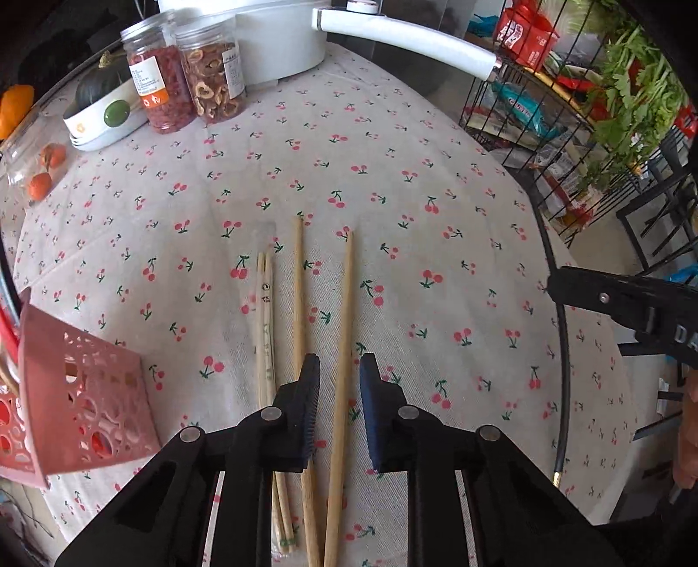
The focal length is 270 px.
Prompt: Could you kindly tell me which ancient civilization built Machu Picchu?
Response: The Inca civilization built Machu Picchu.

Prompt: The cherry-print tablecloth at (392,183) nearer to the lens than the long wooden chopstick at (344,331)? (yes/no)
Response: no

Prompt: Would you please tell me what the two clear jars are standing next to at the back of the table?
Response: The two jars are next to a white pot with a long handle.

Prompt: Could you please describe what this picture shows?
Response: A black gripper reaches over a table covered with a patterned cloth, where thin wooden sticks lie near a pink perforated basket, jars of dried food and a white pot, with a wire rack of groceries in the background.

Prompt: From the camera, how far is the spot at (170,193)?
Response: 18.4 cm

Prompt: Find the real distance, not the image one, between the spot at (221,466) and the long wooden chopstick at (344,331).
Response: 10.4 cm

